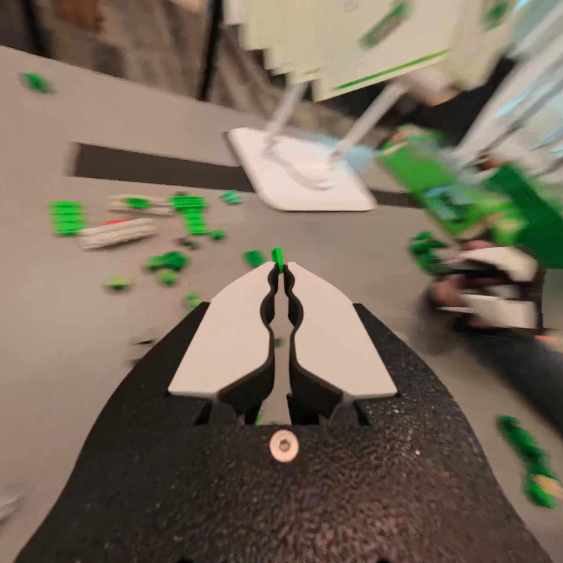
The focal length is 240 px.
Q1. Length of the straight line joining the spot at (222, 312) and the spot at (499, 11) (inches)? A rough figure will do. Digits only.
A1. 18

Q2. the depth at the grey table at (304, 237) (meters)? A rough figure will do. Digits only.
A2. 0.30

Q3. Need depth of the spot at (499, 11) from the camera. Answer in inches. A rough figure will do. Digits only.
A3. 11

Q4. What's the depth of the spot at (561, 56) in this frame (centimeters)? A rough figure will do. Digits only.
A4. 277

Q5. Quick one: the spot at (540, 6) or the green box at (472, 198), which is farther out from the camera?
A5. spot at (540, 6)

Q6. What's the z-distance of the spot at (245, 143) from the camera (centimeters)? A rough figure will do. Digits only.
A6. 34

